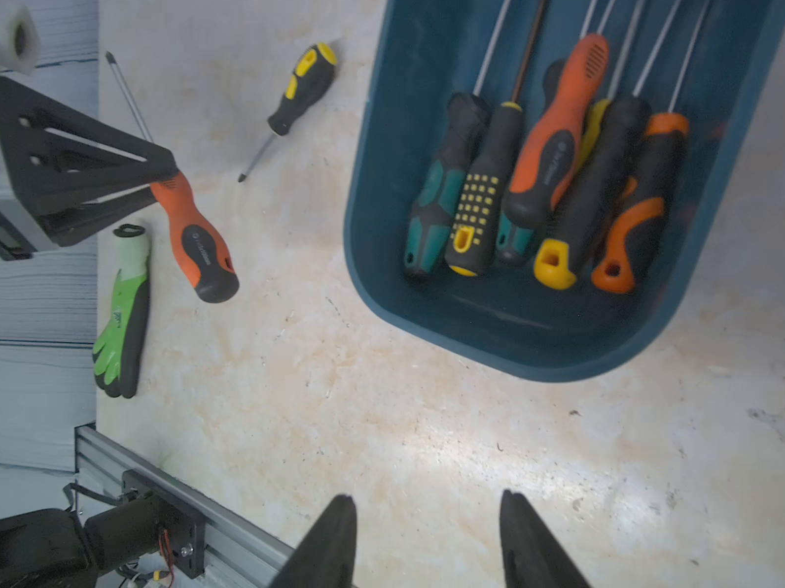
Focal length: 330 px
<question>A cursor meant for the orange-handled screwdriver seen at <200, 250> was placed on the orange-and-black screwdriver seen at <621, 269> by mistake. Which direction, as seen in this photo, corrects it: left or right?</question>
<answer>Left.</answer>
<question>A tool is carried from the orange-handled screwdriver seen at <200, 250> straight over to the orange-and-black screwdriver seen at <621, 269>. Does it head left or right in the picture?</question>
<answer>Right.</answer>
<question>If this photo were converted to a disparity image with closer points shown lighter, which would be darker, the orange-and-black screwdriver seen at <621, 269> or the black-and-yellow screwdriver seen at <312, 78>?</question>
<answer>The black-and-yellow screwdriver.</answer>
<question>If the image were displayed upside down on a monitor, which of the orange-handled screwdriver seen at <200, 250> or the black-and-yellow screwdriver seen at <312, 78> would a viewer see further up the screen?</question>
<answer>The orange-handled screwdriver.</answer>
